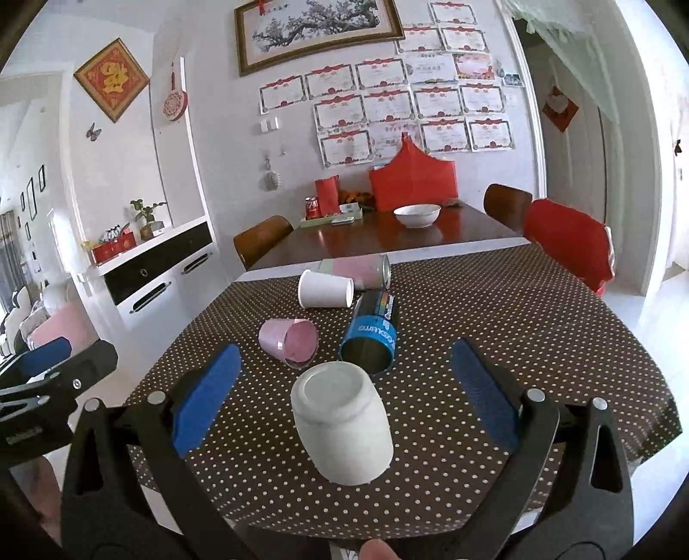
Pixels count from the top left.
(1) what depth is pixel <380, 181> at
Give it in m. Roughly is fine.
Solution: 1.22 meters
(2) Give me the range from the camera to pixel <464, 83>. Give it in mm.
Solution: 1122 millimeters
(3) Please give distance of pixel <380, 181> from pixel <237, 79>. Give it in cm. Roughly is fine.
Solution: 112 centimeters
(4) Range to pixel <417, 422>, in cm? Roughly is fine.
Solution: 24 centimeters
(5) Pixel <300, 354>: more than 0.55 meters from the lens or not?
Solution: no
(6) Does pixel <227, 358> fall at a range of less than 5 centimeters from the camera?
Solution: no
